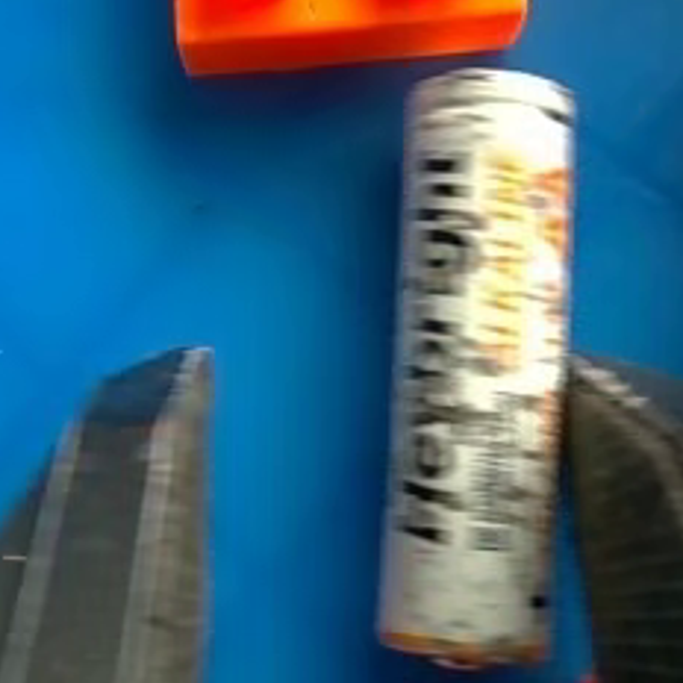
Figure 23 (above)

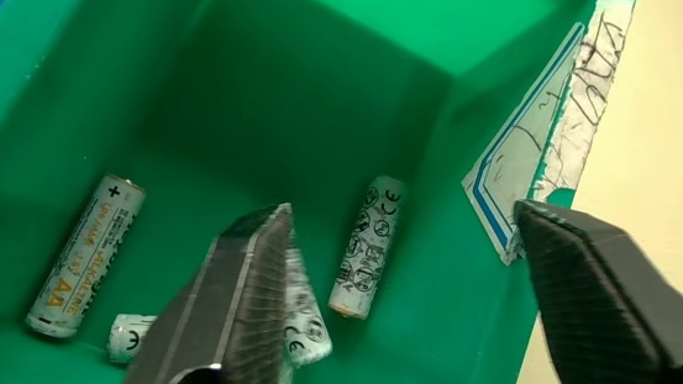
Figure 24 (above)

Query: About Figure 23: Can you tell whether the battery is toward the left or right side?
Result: right
